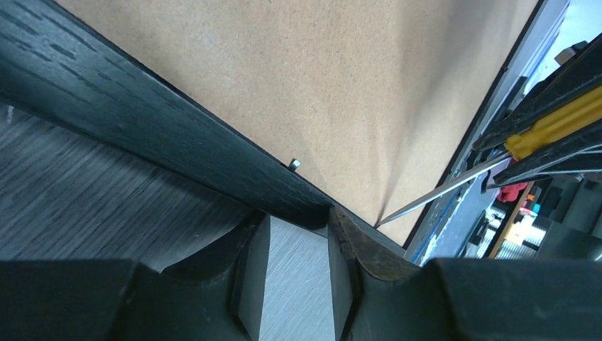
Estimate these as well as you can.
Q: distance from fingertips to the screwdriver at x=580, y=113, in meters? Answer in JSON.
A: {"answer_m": 0.149}
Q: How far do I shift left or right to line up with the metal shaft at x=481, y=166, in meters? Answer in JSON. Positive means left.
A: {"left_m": -0.109}
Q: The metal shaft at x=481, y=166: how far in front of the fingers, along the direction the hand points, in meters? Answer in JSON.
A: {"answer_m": 0.035}
